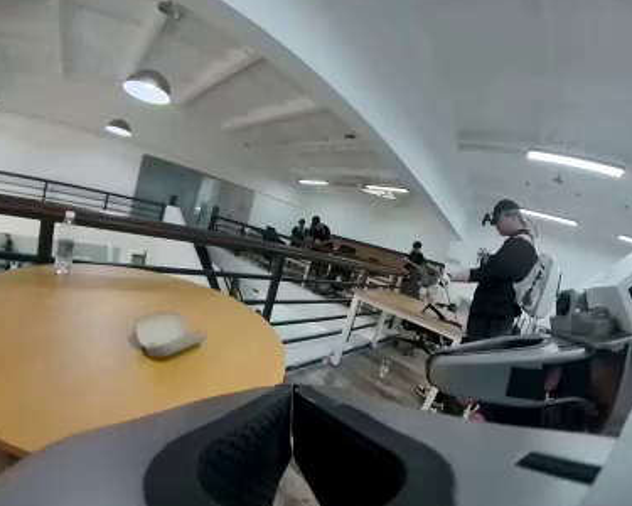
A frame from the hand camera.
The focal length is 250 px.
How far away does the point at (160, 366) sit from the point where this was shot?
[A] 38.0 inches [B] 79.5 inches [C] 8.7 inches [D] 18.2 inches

D

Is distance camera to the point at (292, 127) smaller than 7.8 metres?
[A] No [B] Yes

B

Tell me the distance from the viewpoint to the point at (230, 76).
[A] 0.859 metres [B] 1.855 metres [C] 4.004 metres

C

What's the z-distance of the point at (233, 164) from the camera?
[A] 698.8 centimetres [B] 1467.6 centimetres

A

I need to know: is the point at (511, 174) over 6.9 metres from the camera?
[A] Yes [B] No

B

